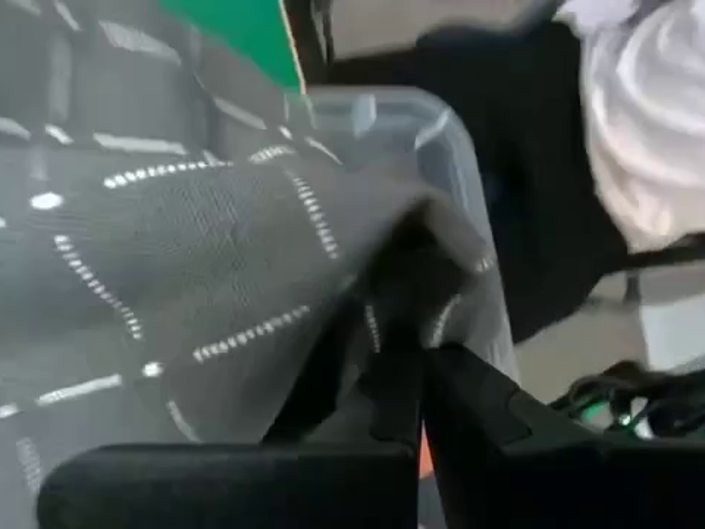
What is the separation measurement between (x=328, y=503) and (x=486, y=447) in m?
0.030

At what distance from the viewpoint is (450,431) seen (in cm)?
7.5

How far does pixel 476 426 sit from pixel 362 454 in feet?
0.107

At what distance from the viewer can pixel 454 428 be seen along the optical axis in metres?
0.073

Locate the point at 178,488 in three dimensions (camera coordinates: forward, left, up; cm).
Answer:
(3.6, 1.3, -1.7)

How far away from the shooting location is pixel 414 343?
94mm

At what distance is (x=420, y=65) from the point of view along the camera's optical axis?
0.750 meters

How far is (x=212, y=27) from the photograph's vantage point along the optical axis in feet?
1.104

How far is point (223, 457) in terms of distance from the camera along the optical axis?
3.5 cm

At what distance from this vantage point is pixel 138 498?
0.036 m

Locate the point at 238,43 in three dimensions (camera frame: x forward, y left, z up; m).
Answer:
(0.344, 0.081, 0.158)

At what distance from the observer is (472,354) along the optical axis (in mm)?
86

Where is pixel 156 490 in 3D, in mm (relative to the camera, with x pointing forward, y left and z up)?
(36, 15, -17)

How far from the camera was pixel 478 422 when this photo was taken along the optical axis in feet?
0.206
